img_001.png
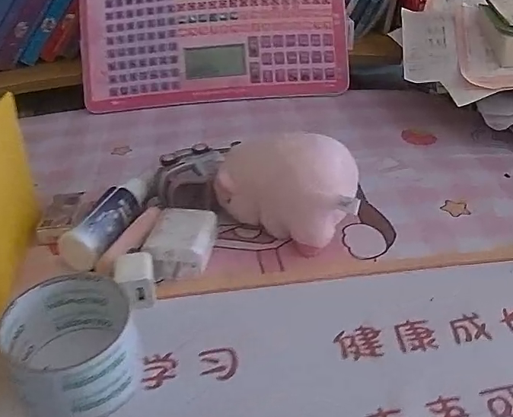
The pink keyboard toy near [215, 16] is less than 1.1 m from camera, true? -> Yes
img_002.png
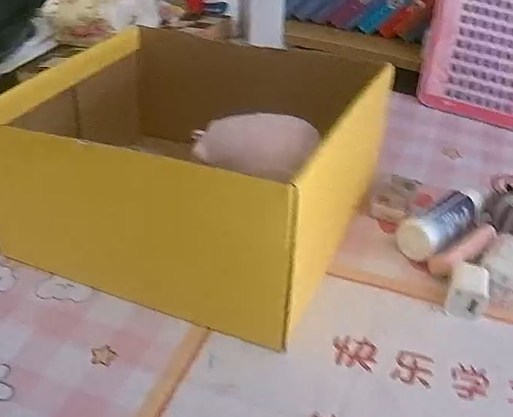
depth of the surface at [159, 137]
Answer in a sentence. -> In camera coordinates, the surface at [159, 137] has a depth of 0.557 m.
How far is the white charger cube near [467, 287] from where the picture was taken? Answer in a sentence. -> In camera coordinates, the white charger cube near [467, 287] has a depth of 0.354 m.
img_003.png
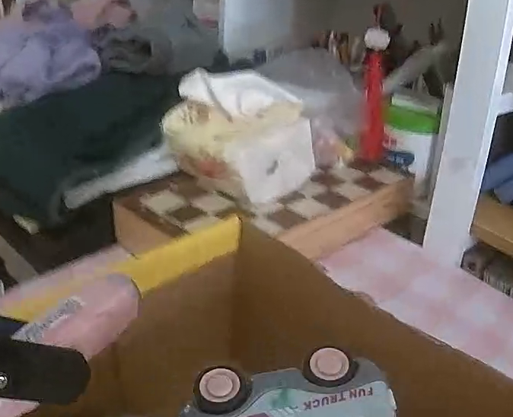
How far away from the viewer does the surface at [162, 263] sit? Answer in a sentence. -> From the lens, the surface at [162, 263] is about 0.315 m away.
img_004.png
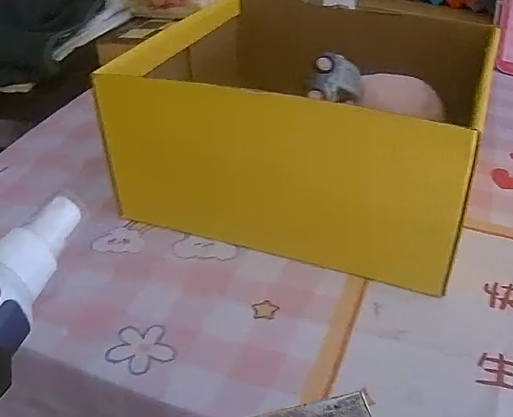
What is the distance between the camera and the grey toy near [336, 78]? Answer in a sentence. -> The photo places the grey toy near [336, 78] at a depth of 0.398 m.
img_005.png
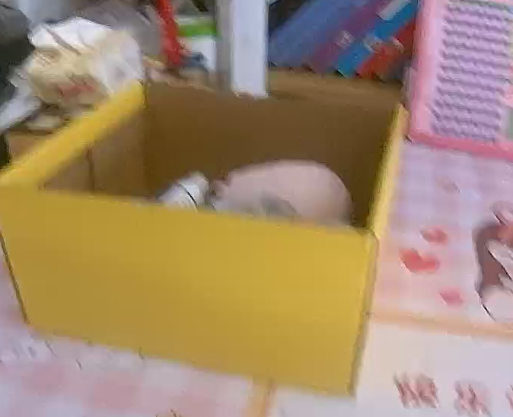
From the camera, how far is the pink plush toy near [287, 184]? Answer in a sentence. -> The pink plush toy near [287, 184] is at a depth of 0.424 m.
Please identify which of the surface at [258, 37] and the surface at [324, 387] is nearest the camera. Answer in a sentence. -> For the surface at [258, 37] versus the surface at [324, 387], closer to the camera is the surface at [324, 387].
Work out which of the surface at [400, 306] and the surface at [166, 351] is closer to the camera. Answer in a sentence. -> The nearer to the camera, of the surface at [400, 306] and the surface at [166, 351], is the surface at [166, 351].
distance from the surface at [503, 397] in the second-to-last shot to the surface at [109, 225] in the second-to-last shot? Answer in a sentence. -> The surface at [503, 397] in the second-to-last shot and the surface at [109, 225] in the second-to-last shot are 0.292 m apart.
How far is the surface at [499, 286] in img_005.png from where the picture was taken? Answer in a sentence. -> The depth at the surface at [499, 286] in img_005.png is 0.433 m.
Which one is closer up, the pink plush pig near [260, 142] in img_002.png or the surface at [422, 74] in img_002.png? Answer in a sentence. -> In the depth comparison of the pink plush pig near [260, 142] in img_002.png and the surface at [422, 74] in img_002.png, the closer one is the pink plush pig near [260, 142] in img_002.png.
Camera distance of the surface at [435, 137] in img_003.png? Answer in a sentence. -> Measured from the camera, the surface at [435, 137] in img_003.png is 0.604 m away.
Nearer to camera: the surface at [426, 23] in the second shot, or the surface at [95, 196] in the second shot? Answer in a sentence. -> Of the surface at [426, 23] in the second shot and the surface at [95, 196] in the second shot, the one in front from the camera's view is the surface at [95, 196] in the second shot.
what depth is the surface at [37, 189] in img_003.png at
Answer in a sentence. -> Seen from the camera, the surface at [37, 189] in img_003.png lies at a depth of 0.529 m.
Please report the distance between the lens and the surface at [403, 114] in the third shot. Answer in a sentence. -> The depth of the surface at [403, 114] in the third shot is 0.613 m.
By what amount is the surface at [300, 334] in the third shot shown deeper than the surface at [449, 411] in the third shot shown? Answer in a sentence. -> Compared with the surface at [449, 411] in the third shot shown, the surface at [300, 334] in the third shot shown is farther from the lens by 0.075 m.
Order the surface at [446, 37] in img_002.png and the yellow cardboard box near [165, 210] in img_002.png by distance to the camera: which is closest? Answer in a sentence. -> Of the surface at [446, 37] in img_002.png and the yellow cardboard box near [165, 210] in img_002.png, nearest the camera position is the yellow cardboard box near [165, 210] in img_002.png.
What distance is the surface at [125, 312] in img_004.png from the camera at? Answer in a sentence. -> The depth at the surface at [125, 312] in img_004.png is 0.340 m.
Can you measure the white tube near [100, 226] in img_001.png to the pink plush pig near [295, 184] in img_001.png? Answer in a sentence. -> Measured in 3D, the distance from the white tube near [100, 226] in img_001.png to the pink plush pig near [295, 184] in img_001.png is 0.140 m.
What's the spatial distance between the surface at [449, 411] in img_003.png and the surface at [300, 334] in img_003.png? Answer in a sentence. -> Measured in 3D, the distance from the surface at [449, 411] in img_003.png to the surface at [300, 334] in img_003.png is 0.105 m.
